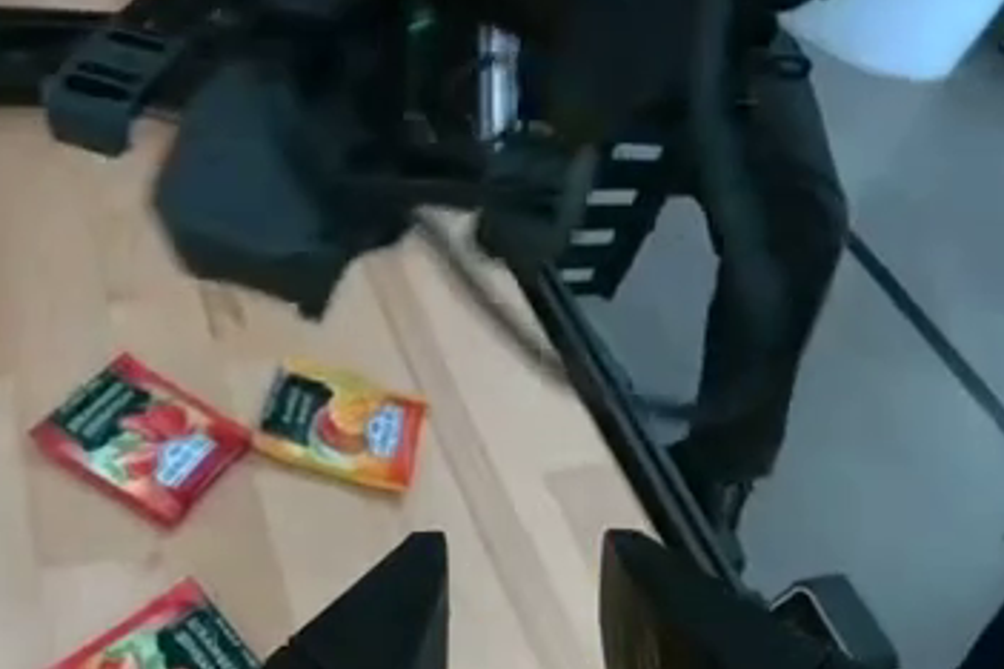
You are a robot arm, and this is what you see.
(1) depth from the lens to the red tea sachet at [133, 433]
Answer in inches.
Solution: Approximately 16.1 inches.
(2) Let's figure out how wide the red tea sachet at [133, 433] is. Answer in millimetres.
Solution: Approximately 75 millimetres.
